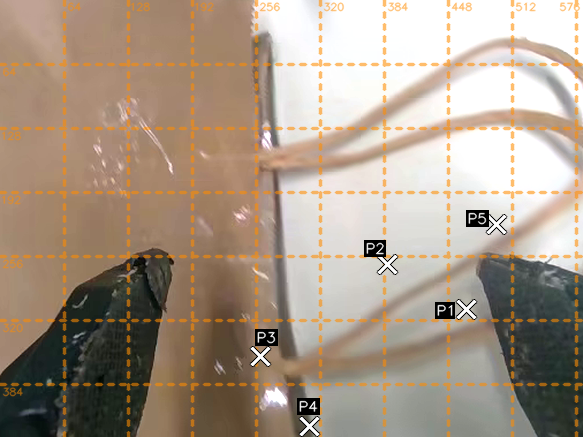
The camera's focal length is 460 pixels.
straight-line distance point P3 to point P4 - 0.9 inches
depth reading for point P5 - 4.6 inches
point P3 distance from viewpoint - 4.8 inches
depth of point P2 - 4.9 inches
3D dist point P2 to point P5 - 1.2 inches
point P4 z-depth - 4.5 inches
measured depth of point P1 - 4.4 inches
